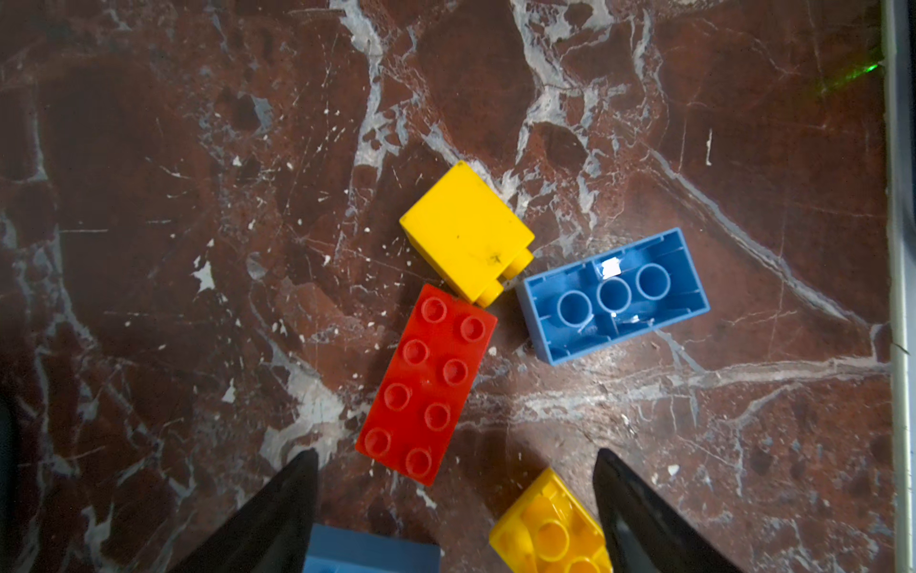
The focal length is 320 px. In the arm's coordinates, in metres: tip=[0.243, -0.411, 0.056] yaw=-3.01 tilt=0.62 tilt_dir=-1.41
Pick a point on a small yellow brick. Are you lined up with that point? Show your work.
Small yellow brick: pixel (463, 228)
Where the gripper would land if it went straight down: (454, 444)
Gap right in the image ≈ 0.003 m
Gap up in the image ≈ 0.072 m
Image right, in the arm's axes = (cos(yaw), sin(yaw)) = (cos(-3.01), sin(-3.01)) = (-0.991, -0.131)
Image up, in the arm's axes = (-sin(yaw), cos(yaw)) = (0.131, -0.991)
Move = gap right · image right + gap up · image up = 0.003 · (-0.991, -0.131) + 0.072 · (0.131, -0.991) = (0.006, -0.072) m
Goal = tip + move = (0.243, -0.411) + (0.006, -0.072) = (0.249, -0.483) m
Distance to move = √(0.006² + (-0.072)²) = 0.072 m
Lined up (within 0.02 m)? 0.072 ≥ 0.02, so no
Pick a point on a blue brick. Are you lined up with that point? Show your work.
Blue brick: pixel (606, 299)
Where the gripper would land if it went straight down: (454, 444)
Gap right in the image ≈ 0.061 m
Gap up in the image ≈ 0.049 m
Image right, in the arm's axes = (cos(yaw), sin(yaw)) = (cos(-3.01), sin(-3.01)) = (-0.991, -0.131)
Image up, in the arm's axes = (-sin(yaw), cos(yaw)) = (0.131, -0.991)
Move = gap right · image right + gap up · image up = 0.061 · (-0.991, -0.131) + 0.049 · (0.131, -0.991) = (-0.054, -0.057) m
Goal = tip + move = (0.243, -0.411) + (-0.054, -0.057) = (0.189, -0.468) m
Distance to move = √((-0.054)² + (-0.057)²) = 0.079 m
Lined up (within 0.02 m)? 0.079 ≥ 0.02, so no
